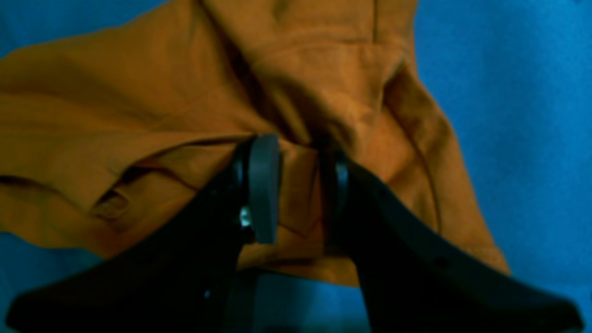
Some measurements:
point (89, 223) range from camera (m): 0.124
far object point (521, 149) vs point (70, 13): point (70, 13)
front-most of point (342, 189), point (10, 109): point (342, 189)
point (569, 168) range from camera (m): 0.112
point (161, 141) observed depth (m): 0.112
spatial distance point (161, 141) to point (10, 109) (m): 0.082
